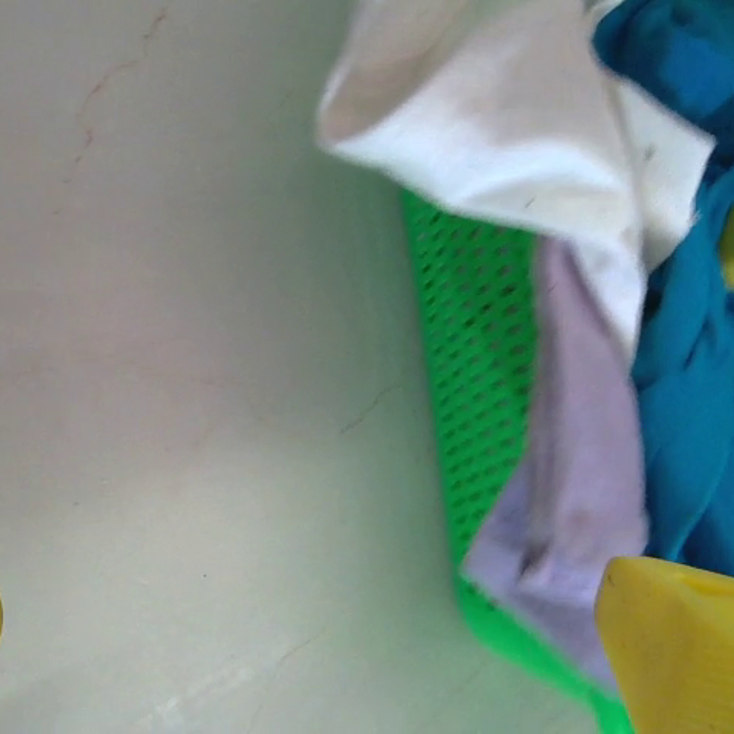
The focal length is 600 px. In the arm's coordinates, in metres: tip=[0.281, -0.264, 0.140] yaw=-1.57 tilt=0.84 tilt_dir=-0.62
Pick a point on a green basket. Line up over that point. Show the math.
Green basket: at (471, 263)
Where the gripper would land: (95, 540)
Gap right in the picture: about 0.128 m
Gap up in the picture: about 0.101 m
Picture right, in the arm's axes = (cos(yaw), sin(yaw)) = (cos(-1.57), sin(-1.57)) = (0.001, -1.000)
Picture up, in the arm's axes = (-sin(yaw), cos(yaw)) = (1.000, 0.001)
Move = gap right * picture right + gap up * picture up = 0.128 * (0.001, -1.000) + 0.101 * (1.000, 0.001) = (0.101, -0.128) m
Target = tip + move = (0.281, -0.264) + (0.101, -0.128) = (0.382, -0.392) m
Length of the move = sqrt(0.101^2 + (-0.128)^2) = 0.163 m
Lined up before the move (within 0.02 m)? 0.163 >= 0.02, so no
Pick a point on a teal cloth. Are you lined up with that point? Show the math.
Teal cloth: at (702, 54)
Where the gripper would land: (95, 540)
Gap right in the picture: about 0.180 m
Gap up in the picture: about 0.170 m
Picture right, in the arm's axes = (cos(yaw), sin(yaw)) = (cos(-1.57), sin(-1.57)) = (0.001, -1.000)
Picture up, in the arm's axes = (-sin(yaw), cos(yaw)) = (1.000, 0.001)
Move = gap right * picture right + gap up * picture up = 0.180 * (0.001, -1.000) + 0.170 * (1.000, 0.001) = (0.170, -0.180) m
Target = tip + move = (0.281, -0.264) + (0.170, -0.180) = (0.451, -0.444) m
Length of the move = sqrt(0.170^2 + (-0.180)^2) = 0.248 m
Lined up (within 0.02 m)? 0.248 >= 0.02, so no
